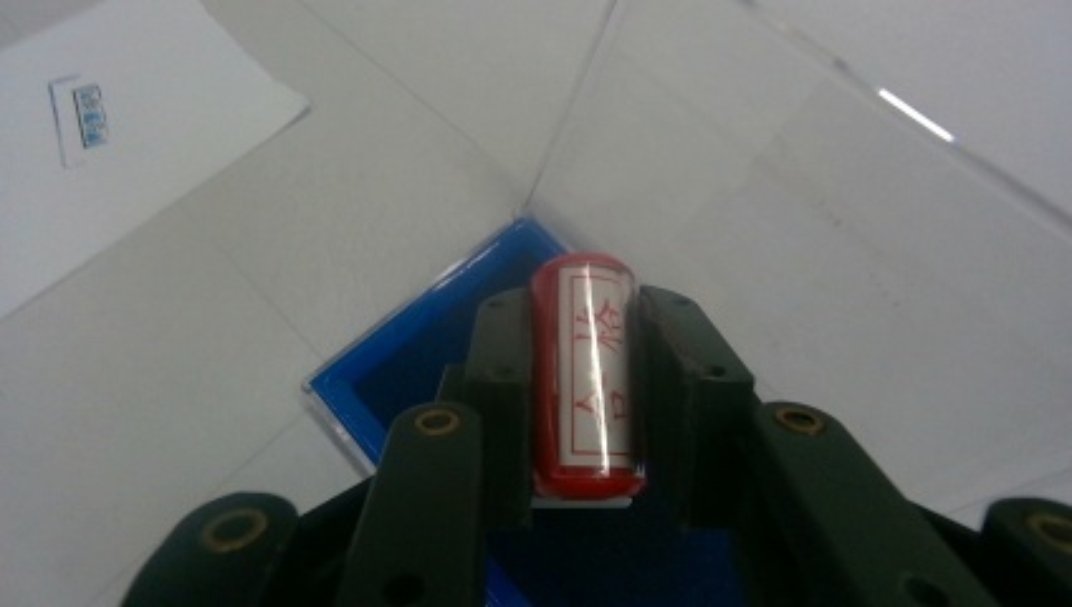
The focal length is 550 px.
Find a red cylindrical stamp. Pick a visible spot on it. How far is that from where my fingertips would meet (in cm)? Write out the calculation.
Where the fingertips would meet: pixel (578, 335), depth ≈ 11.2 cm
Red cylindrical stamp: pixel (582, 284), depth ≈ 9.6 cm
Forward = object depth - fingertip depth = 9.6 - 11.2 = -1.6 cm
Right of the fingertips ≈ -0.1 cm
Down from the fingertips ≈ -1.0 cm
Total distance = sqrt(forward^2 + right^2 + down^2) = sqrt((-1.6)^2 + (-0.1)^2 + (-1.0)^2) = 1.9 cm
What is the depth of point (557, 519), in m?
0.142
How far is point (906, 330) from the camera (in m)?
0.184
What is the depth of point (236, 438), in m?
0.162
